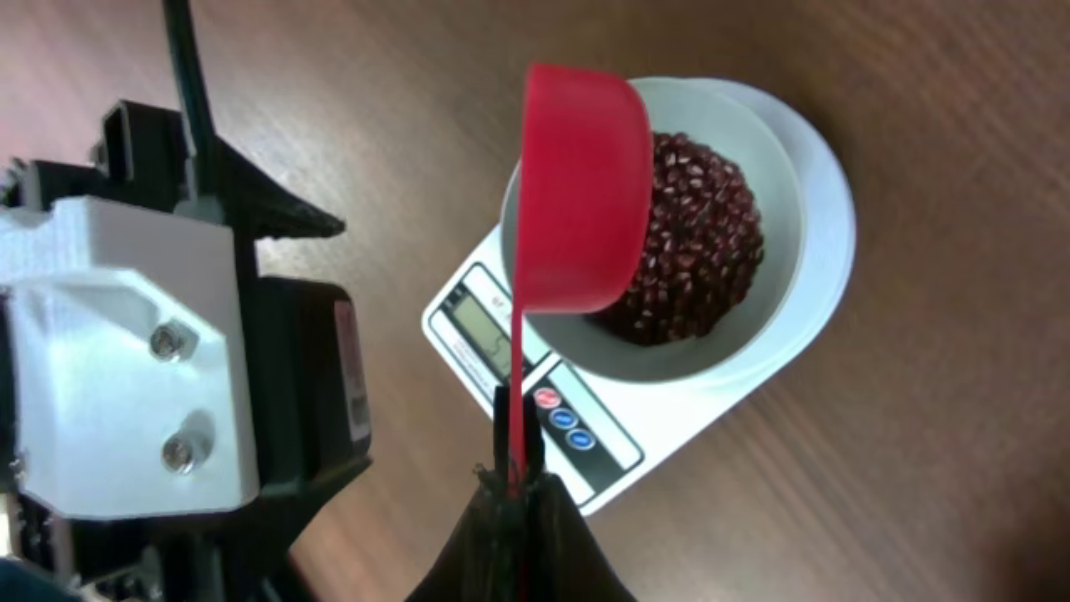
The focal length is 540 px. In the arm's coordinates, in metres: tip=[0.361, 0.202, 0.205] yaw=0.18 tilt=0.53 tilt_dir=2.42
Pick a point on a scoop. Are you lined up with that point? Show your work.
Scoop: pixel (589, 147)
Going straight down, the gripper lands at: (643, 382)
Gap right in the image ~ 0.012 m (measured in the arm's xy plane; from this camera angle, the point appears left of the landing spot)
Gap up in the image ~ 0.059 m
Image right, in the arm's axes = (cos(yaw), sin(yaw)) = (cos(0.18), sin(0.18)) = (0.984, 0.179)
Image up, in the arm's axes = (-sin(yaw), cos(yaw)) = (-0.179, 0.984)
Move = gap right * image right + gap up * image up = 0.012 * (0.984, 0.179) + 0.059 * (-0.179, 0.984) = (0.001, 0.060) m
Target = tip + move = (0.361, 0.202) + (0.001, 0.060) = (0.362, 0.262) m
Length of the move = sqrt(0.001**2 + 0.060**2) = 0.060 m
Lined up (within 0.02 m)? 0.060 >= 0.02, so no
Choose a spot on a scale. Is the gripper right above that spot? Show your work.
Scale: pixel (619, 425)
Going straight down, the gripper lands at: (643, 382)
Gap right in the image ~ -0.023 m
Gap up in the image ~ -0.035 m
Image right, in the arm's axes = (cos(yaw), sin(yaw)) = (cos(0.18), sin(0.18)) = (0.984, 0.179)
Image up, in the arm's axes = (-sin(yaw), cos(yaw)) = (-0.179, 0.984)
Move = gap right * image right + gap up * image up = -0.023 * (0.984, 0.179) + (-0.035) * (-0.179, 0.984) = (-0.016, -0.039) m
Target = tip + move = (0.361, 0.202) + (-0.016, -0.039) = (0.345, 0.163) m
Length of the move = sqrt((-0.016)**2 + (-0.039)**2) = 0.042 m
Lined up (within 0.02 m)? 0.042 >= 0.02, so no
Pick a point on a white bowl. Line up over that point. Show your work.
White bowl: pixel (692, 111)
Going straight down, the gripper lands at: (643, 382)
Gap right in the image ~ 0.018 m
Gap up in the image ~ 0.110 m
Image right, in the arm's axes = (cos(yaw), sin(yaw)) = (cos(0.18), sin(0.18)) = (0.984, 0.179)
Image up, in the arm's axes = (-sin(yaw), cos(yaw)) = (-0.179, 0.984)
Move = gap right * image right + gap up * image up = 0.018 * (0.984, 0.179) + 0.110 * (-0.179, 0.984) = (-0.002, 0.111) m
Target = tip + move = (0.361, 0.202) + (-0.002, 0.111) = (0.359, 0.313) m
Length of the move = sqrt((-0.002)**2 + 0.111**2) = 0.111 m
Lined up already (within 0.02 m)? 0.111 >= 0.02, so no
